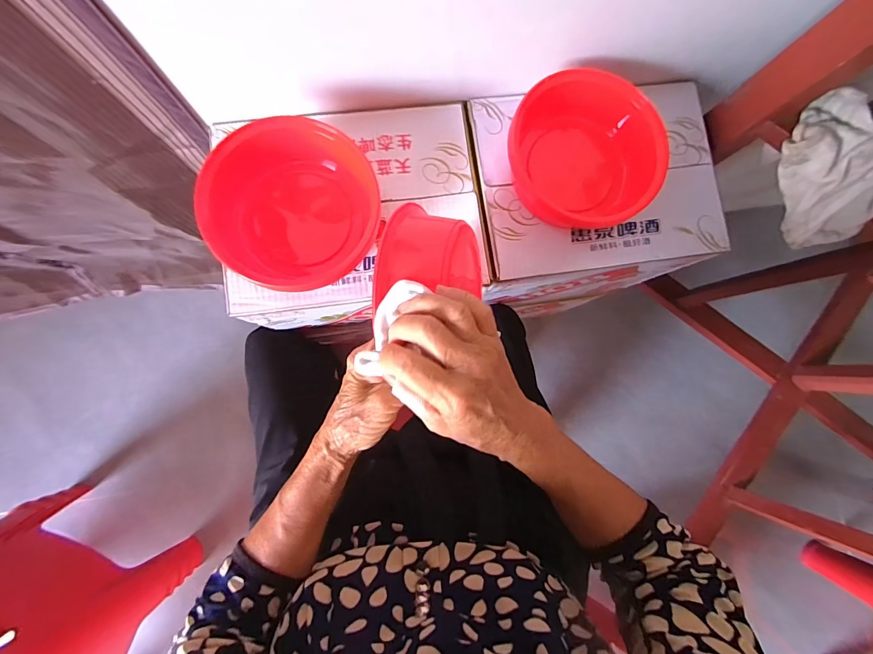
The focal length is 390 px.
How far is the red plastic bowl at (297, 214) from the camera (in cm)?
41.9
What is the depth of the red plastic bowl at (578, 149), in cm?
43.6
